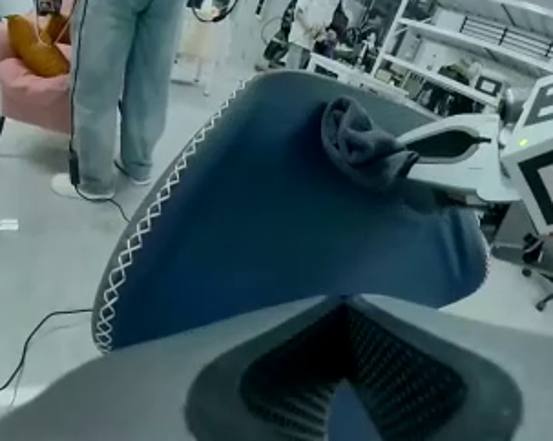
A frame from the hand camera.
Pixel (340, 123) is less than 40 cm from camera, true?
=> yes
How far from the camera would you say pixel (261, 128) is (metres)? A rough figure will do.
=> 0.20 m, roughly.
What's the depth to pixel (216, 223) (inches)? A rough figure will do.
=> About 8 in from the camera.
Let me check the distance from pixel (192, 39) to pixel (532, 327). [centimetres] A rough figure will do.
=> 327 cm
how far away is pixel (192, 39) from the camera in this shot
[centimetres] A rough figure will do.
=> Roughly 210 cm.
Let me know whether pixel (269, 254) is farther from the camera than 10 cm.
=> yes
